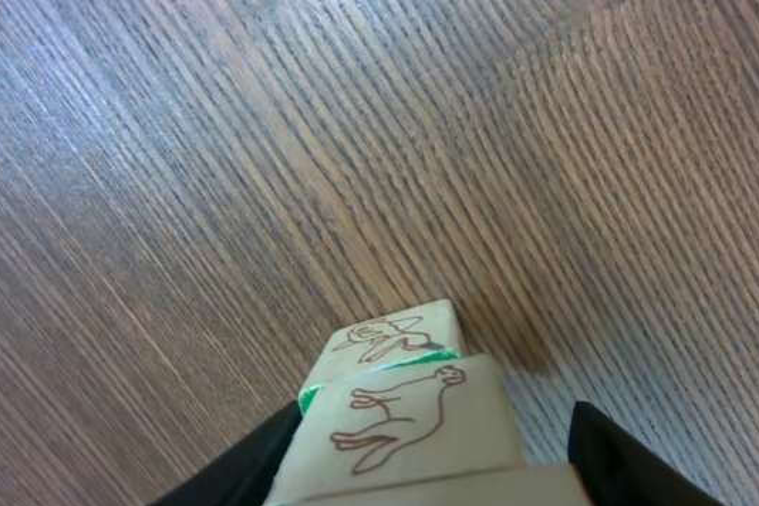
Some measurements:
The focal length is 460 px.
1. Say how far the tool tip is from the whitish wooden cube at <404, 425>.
About 3 centimetres
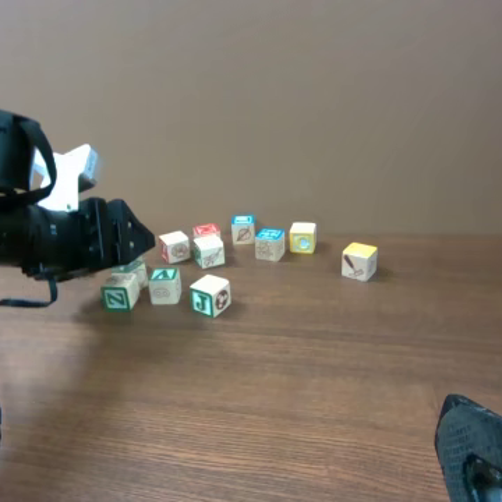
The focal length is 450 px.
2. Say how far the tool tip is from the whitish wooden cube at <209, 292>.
About 36 centimetres
